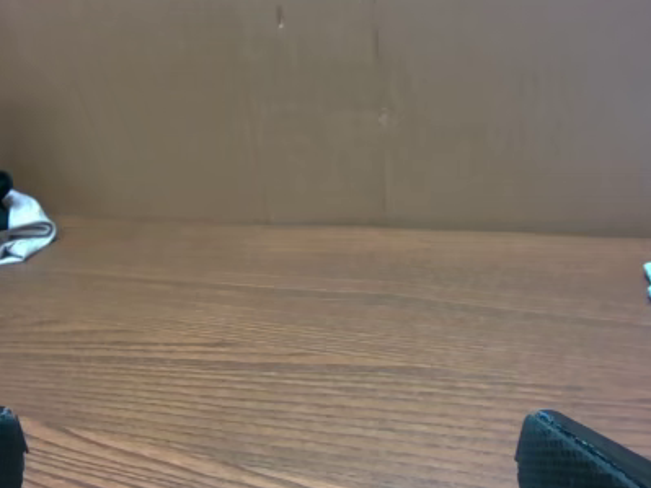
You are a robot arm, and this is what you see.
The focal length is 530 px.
Camera distance of point (284,394)?
A: 38.7 cm
B: 69.0 cm
A

Tell me how far into the scene point (547,25) sits, measured from the camera.
A: 108.3 cm
B: 51.9 cm
C: 225.8 cm
B

Can you estimate how far point (190,350) is from point (15,160)?
A: 49.0 cm
B: 32.7 cm
A

depth from camera for point (15,160)
A: 72.7 cm
B: 45.8 cm
A

As seen in the photo, which lies farther from the camera: point (190,350) or point (307,226)?
A: point (190,350)
B: point (307,226)
B

From where this photo was taken, how far away is point (340,343)?
A: 85.3 cm
B: 164.9 cm
C: 44.1 cm
C

